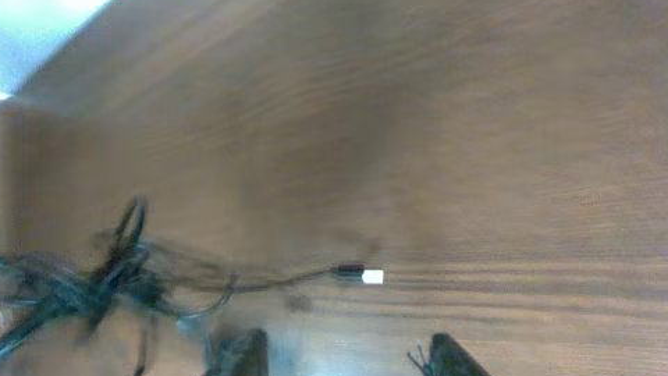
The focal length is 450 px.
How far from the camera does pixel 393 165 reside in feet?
1.064

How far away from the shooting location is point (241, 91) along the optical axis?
44.0cm

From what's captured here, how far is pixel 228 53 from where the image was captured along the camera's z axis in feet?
1.493

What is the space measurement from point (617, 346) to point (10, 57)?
0.919 m

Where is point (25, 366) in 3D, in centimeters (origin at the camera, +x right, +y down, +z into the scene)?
(-55.1, 32.0, 82.3)

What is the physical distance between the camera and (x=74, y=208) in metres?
0.696

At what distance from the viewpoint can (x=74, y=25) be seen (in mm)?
690

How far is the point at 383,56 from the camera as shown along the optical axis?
332 millimetres

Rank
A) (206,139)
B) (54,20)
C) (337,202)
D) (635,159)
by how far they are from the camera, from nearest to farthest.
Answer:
1. (635,159)
2. (337,202)
3. (206,139)
4. (54,20)

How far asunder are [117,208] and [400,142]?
0.437 meters

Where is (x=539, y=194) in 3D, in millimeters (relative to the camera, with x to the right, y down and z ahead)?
(120, 4, 258)

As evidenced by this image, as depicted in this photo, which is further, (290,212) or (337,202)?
(290,212)

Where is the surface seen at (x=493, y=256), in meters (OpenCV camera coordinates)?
(0.099, 0.043, 0.275)

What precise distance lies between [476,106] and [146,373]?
49.2 cm

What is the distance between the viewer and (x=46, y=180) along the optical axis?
773 millimetres

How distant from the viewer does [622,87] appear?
23.1cm

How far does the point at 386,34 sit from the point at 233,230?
0.234 m

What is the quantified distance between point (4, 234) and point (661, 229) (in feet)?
3.414

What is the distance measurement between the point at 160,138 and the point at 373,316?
34.3 centimetres

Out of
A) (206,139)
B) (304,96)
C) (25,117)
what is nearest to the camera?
(304,96)

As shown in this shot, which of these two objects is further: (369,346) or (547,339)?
(369,346)

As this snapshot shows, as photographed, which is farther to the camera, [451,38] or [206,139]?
[206,139]

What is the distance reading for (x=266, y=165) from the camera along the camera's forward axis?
0.412 m
